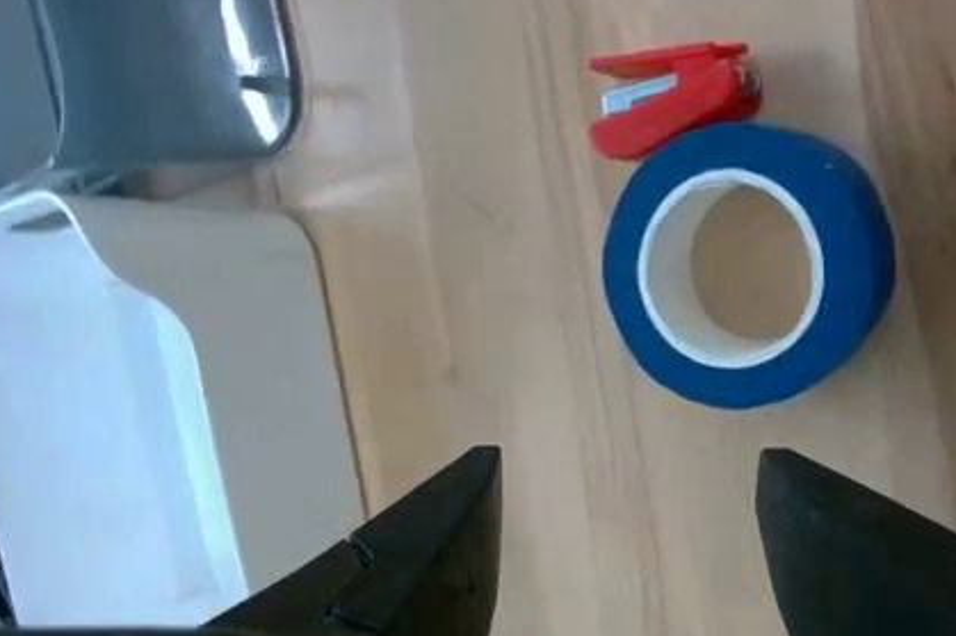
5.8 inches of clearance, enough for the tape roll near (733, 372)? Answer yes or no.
Yes.
